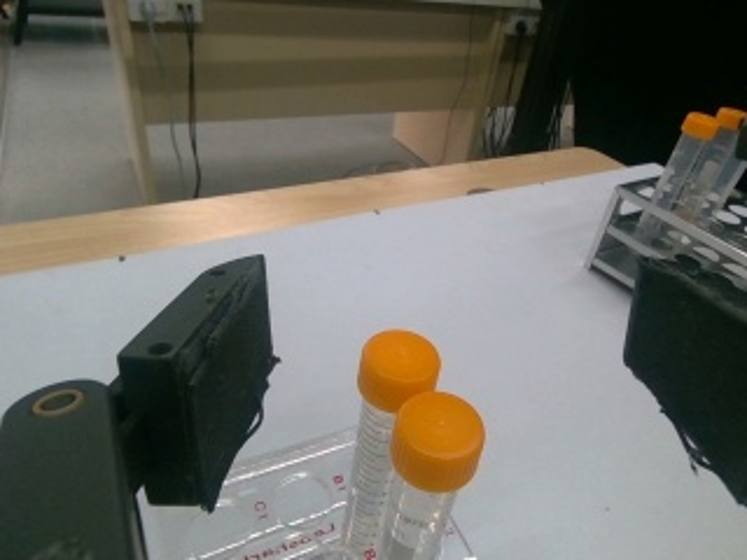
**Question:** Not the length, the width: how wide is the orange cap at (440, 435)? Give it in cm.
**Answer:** 2.0 centimeters, roughly.

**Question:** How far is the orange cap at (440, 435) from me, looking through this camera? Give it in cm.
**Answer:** 11.1 centimeters, roughly.

